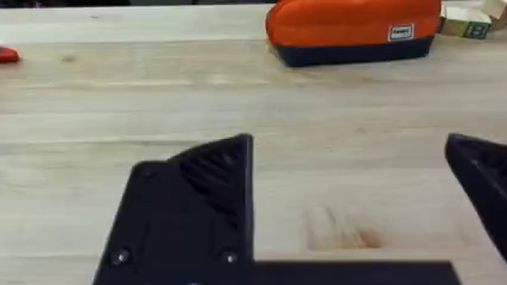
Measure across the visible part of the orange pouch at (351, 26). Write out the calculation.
Actual size ≈ 22.8 cm
Endpoints: (268, 34), (439, 18)
Apparent size = √((439 − 268)² + (34 − 18)²) = 172 px
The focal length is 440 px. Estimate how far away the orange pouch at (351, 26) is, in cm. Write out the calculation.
Depth = focal length × actual size / apparent size = 440 × 22.8 / 172 = 58.3 cm
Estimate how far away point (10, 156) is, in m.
0.499
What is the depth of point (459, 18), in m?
0.611
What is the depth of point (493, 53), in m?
0.595
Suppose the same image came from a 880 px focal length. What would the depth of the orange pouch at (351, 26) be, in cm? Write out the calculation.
Depth = focal length × actual size / apparent size = 880 × 22.8 / 172 = 116.7 cm
